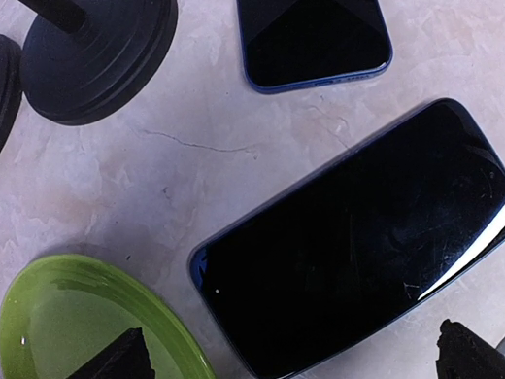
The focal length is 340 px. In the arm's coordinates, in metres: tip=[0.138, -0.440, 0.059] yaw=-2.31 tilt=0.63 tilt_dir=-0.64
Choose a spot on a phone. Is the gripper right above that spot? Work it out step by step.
Phone: pixel (360, 242)
Spot straight below the gripper: (300, 316)
Error right in the picture ≈ 0.026 m
Error up in the picture ≈ 0.031 m
Picture right, in the arm's axes = (cos(yaw), sin(yaw)) = (cos(-2.31), sin(-2.31)) = (-0.674, -0.739)
Picture up, in the arm's axes = (-sin(yaw), cos(yaw)) = (0.739, -0.674)
Move = error right · picture right + error up · picture up = 0.026 · (-0.674, -0.739) + 0.031 · (0.739, -0.674) = (0.005, -0.040) m
New position = tip + move = (0.138, -0.440) + (0.005, -0.040) = (0.143, -0.480) m
Length of the move = √(0.005² + (-0.040)²) = 0.040 m
Lined up (within 0.02 m)? 0.040 ≥ 0.02, so no
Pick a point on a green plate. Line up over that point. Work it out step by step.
Green plate: pixel (69, 304)
Spot straight below the gripper: (300, 316)
Error right in the picture ≈ -0.123 m
Error up in the picture ≈ -0.005 m (as if seen from straight overhead; perspective puts the point's pixel above the landing spot)
Picture right, in the arm's axes = (cos(yaw), sin(yaw)) = (cos(-2.31), sin(-2.31)) = (-0.674, -0.739)
Picture up, in the arm's axes = (-sin(yaw), cos(yaw)) = (0.739, -0.674)
Move = error right · picture right + error up · picture up = -0.123 · (-0.674, -0.739) + (-0.005) · (0.739, -0.674) = (0.079, 0.094) m
New position = tip + move = (0.138, -0.440) + (0.079, 0.094) = (0.217, -0.346) m
Length of the move = √(0.079² + 0.094²) = 0.123 m
Already lined up (within 0.02 m)? 0.123 ≥ 0.02, so no
